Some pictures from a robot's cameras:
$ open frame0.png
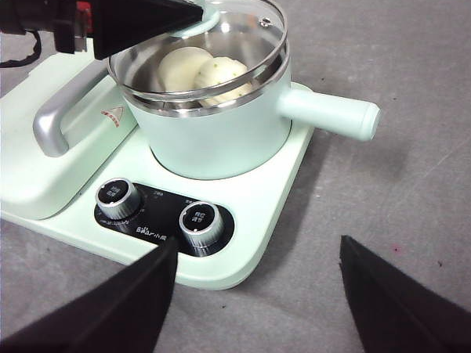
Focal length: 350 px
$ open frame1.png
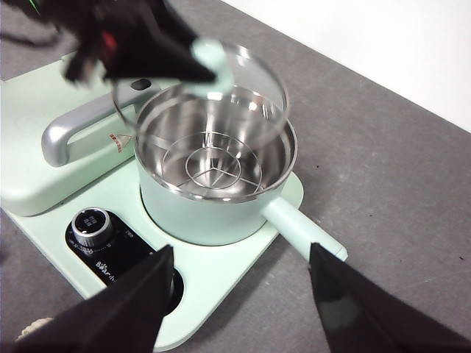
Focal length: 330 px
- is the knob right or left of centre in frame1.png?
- left
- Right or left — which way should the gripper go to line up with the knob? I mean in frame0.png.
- left
